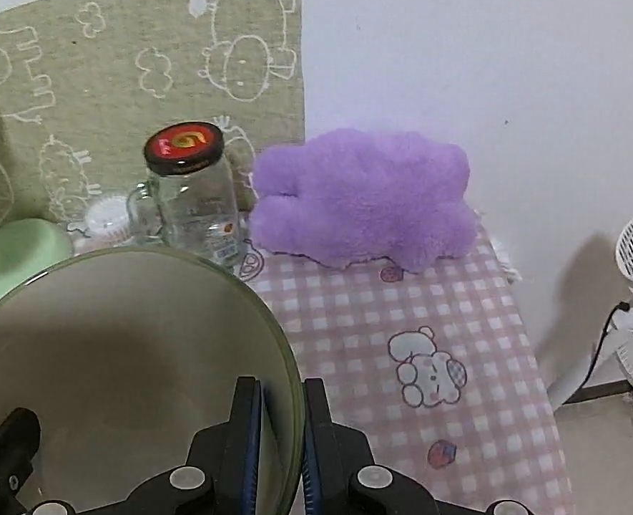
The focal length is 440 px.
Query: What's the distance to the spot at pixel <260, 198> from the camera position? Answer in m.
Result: 0.446
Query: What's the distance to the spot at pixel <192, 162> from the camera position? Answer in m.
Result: 0.344
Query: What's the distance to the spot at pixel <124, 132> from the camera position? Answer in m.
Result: 0.433
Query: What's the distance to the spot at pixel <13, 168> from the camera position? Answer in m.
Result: 0.441
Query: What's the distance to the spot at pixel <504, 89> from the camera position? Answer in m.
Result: 0.426
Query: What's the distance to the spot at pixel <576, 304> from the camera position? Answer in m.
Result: 0.709
